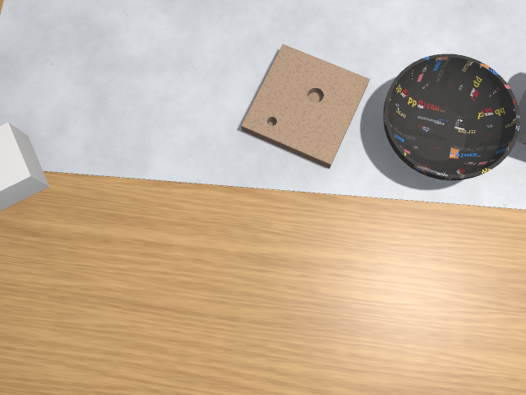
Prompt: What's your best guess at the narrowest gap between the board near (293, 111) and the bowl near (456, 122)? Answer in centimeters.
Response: approximately 2.4 cm

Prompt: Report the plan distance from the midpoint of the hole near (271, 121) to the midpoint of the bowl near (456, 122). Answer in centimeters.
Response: approximately 13.5 cm

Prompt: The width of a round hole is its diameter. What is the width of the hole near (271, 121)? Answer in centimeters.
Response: approximately 0.8 cm

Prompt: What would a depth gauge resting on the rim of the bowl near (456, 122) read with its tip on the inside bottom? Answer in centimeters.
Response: approximately 3.7 cm

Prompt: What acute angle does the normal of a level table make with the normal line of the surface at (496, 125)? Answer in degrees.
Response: approximately 58°

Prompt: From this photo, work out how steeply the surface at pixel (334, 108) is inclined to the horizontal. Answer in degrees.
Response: approximately 0°

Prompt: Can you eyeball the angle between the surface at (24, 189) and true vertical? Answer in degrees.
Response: approximately 0°

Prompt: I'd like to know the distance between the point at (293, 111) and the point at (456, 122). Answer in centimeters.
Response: approximately 13.4 cm

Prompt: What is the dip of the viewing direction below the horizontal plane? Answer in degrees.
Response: approximately 76°

